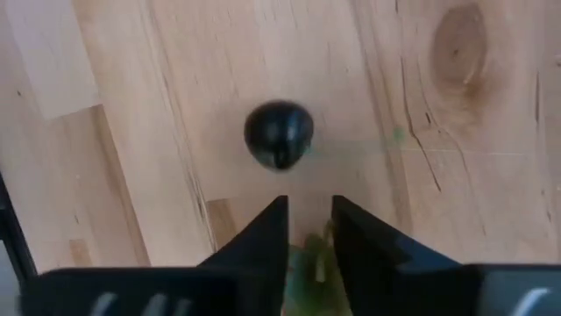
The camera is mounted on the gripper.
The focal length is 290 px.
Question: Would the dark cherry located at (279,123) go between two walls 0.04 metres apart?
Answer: Yes

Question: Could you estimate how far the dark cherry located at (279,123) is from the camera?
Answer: Roughly 0.100 metres

